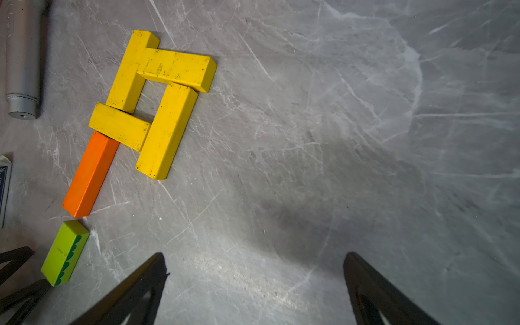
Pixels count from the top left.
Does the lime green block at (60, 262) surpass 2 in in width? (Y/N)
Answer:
N
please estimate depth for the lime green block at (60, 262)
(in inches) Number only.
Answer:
7.8
